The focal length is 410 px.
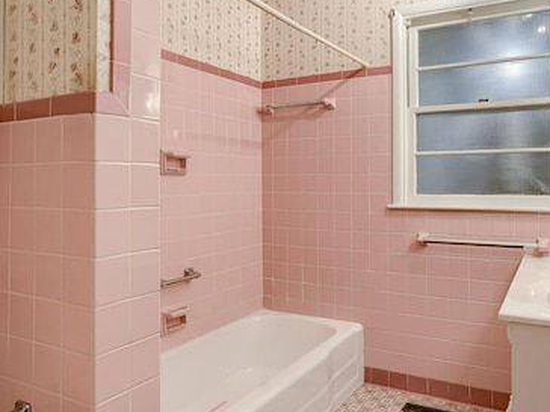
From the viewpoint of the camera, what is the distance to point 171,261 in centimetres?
224

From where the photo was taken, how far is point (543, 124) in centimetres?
190

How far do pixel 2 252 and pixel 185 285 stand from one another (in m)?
1.07

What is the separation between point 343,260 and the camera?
8.06 feet

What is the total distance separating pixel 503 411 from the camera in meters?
2.00

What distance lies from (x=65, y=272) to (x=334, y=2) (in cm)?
211

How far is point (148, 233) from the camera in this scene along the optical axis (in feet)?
3.90

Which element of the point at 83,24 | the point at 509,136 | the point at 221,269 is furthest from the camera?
the point at 221,269

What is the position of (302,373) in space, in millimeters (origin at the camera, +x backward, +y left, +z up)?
(-1883, -143, -743)

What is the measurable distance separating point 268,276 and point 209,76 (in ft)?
4.31

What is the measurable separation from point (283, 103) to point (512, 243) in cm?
159

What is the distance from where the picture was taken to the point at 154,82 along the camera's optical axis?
1.20 meters

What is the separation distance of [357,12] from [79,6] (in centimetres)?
171

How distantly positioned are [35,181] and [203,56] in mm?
1397

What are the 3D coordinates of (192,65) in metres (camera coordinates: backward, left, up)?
(-2.28, 0.43, 0.77)

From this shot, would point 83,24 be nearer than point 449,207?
Yes

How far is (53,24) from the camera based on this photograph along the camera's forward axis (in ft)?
3.88

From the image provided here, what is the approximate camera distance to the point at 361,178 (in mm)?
2368

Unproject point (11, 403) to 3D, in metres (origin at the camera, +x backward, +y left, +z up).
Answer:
(-1.32, 0.72, -0.55)

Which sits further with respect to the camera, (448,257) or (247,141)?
(247,141)

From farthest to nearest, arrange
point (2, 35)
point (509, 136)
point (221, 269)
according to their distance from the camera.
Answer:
point (221, 269), point (509, 136), point (2, 35)

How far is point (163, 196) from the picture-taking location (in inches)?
85.5

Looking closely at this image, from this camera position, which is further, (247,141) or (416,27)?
(247,141)
